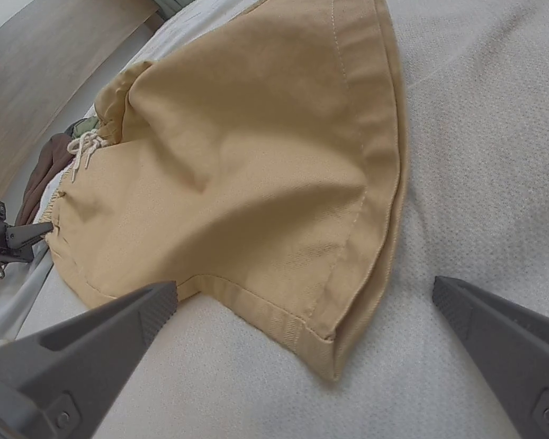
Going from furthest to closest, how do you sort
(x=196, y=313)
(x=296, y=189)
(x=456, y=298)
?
(x=196, y=313) → (x=296, y=189) → (x=456, y=298)

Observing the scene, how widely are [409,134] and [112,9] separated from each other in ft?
4.547

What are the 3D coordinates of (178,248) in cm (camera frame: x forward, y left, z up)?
(13.9, 4.8, -1.6)

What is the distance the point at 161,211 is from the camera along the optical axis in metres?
0.187

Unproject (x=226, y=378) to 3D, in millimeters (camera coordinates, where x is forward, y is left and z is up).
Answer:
(112, 20, -67)

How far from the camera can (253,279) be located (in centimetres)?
12.4

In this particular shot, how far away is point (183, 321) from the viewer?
0.140 meters

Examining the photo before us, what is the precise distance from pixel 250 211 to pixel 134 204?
14.2 centimetres

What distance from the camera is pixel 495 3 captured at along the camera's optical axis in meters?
0.092

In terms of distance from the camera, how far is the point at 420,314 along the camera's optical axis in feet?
0.259

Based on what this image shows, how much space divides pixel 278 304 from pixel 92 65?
1214 millimetres

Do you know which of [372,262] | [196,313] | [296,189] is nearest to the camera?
[372,262]

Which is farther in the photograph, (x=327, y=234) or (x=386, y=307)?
(x=327, y=234)

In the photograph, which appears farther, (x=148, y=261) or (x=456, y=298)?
(x=148, y=261)

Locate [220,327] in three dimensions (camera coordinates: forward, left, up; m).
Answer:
(0.125, 0.024, -0.049)

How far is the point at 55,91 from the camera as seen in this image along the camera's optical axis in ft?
2.546

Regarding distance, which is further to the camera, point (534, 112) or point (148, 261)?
point (148, 261)

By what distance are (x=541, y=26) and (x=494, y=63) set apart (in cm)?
3.8

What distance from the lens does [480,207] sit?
0.077 metres

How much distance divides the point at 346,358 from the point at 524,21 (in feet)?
0.563

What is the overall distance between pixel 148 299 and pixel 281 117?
0.324 ft

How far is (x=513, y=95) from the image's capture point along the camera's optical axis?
7.6 centimetres

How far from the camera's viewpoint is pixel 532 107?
70mm
